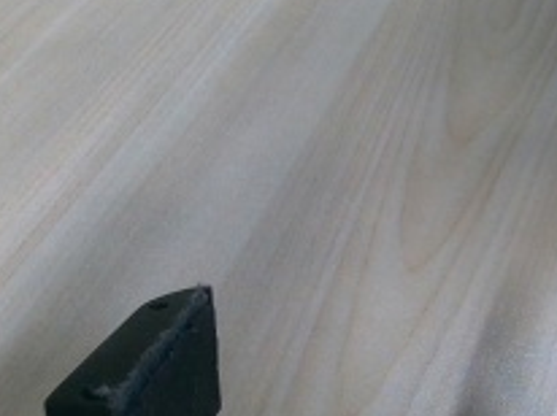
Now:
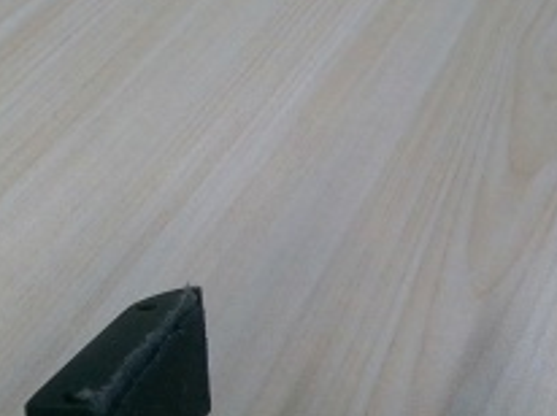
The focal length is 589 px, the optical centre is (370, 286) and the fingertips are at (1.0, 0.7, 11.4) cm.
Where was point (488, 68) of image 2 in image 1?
[424, 28]
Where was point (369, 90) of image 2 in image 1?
[294, 55]
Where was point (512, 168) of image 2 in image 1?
[449, 133]
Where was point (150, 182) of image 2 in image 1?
[52, 161]
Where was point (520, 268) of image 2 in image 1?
[456, 241]
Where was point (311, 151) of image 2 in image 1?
[230, 122]
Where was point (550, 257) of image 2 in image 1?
[489, 227]
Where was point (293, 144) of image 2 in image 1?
[210, 116]
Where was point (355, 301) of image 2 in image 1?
[277, 282]
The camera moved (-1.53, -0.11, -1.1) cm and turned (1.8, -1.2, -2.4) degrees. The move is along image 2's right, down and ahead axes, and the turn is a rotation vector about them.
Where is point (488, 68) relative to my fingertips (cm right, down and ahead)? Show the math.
Same point in image 1: (424, 28)
Lens distortion: small
Without the rotation = (424, 28) rotated by (-1.8, 1.2, 2.4) degrees = (446, 52)
Disparity in x = 446 − 488 = -42 px
Pixels from centre = 446 − 370 = 76 px
Depth = (focal length × move right − pixels from centre × move ahead) ÷ disparity = (589 × (-1.53) − 76 × (-1.1)) ÷ (-42) = (-901.17 − (-83.6)) ÷ (-42) = -817.57 ÷ (-42) = 19.5 cm
Right of the camera = (x − centre x) × depth ÷ focal length = (488 − 370) × 19.5 ÷ 589 = 3.9 cm
Down from the camera = (y − centre y) × depth ÷ focal length = (68 − 286) × 19.5 ÷ 589 = -7.2 cm
Offset = (right, down, depth) − fingertips = (3.9, -7.2, 19.5) − (1.0, 0.7, 11.4) = (2.9, -7.9, 8.1) cm
Between the fingers? no
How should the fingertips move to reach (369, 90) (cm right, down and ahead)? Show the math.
Same point in image 1: (294, 55)
Lens distortion: small
Without the rotation = (294, 55) rotated by (-1.8, 1.2, 2.4) degrees = (317, 74)
Disparity in x = 317 − 369 = -52 px
Pixels from centre = 317 − 370 = -53 px
Depth = (focal length × move right − pixels from centre × move ahead) ÷ disparity = (589 × (-1.53) − (-53) × (-1.1)) ÷ (-52) = (-901.17 − 58.3) ÷ (-52) = -959.47 ÷ (-52) = 18.5 cm
Right of the camera = (x − centre x) × depth ÷ focal length = (369 − 370) × 18.5 ÷ 589 = 0.0 cm
Down from the camera = (y − centre y) × depth ÷ focal length = (90 − 286) × 18.5 ÷ 589 = -6.2 cm
Offset = (right, down, depth) − fingertips = (0.0, -6.2, 18.5) − (1.0, 0.7, 11.4) = (-1.0, -6.9, 7.1) cm
Between the fingers? no
